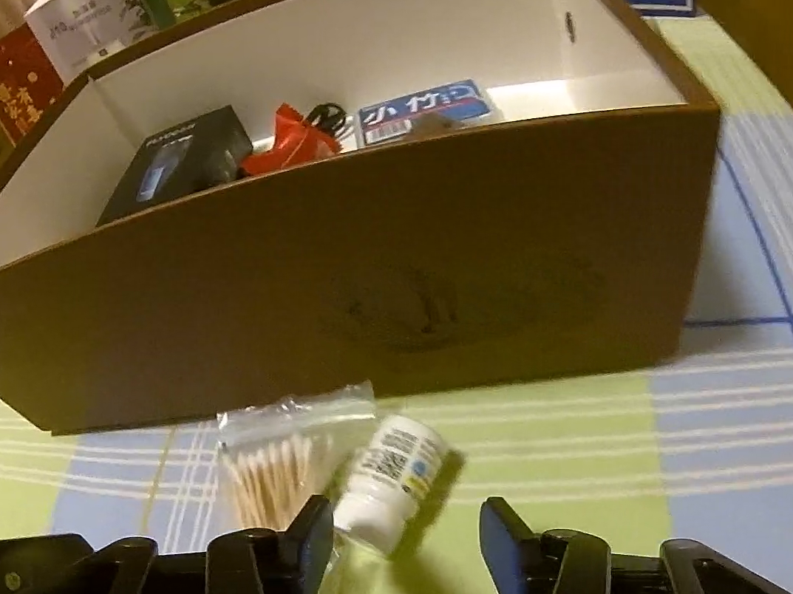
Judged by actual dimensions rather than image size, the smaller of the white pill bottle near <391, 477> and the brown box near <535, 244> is the white pill bottle.
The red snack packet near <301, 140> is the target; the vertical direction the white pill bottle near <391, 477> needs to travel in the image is up.
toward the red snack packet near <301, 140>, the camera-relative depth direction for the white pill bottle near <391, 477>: farther
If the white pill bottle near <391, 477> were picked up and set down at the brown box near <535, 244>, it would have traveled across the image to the right.
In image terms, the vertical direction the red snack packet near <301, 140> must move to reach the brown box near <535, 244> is down.
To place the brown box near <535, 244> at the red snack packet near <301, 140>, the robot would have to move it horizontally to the left in the image.
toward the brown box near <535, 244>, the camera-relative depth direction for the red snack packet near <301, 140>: closer
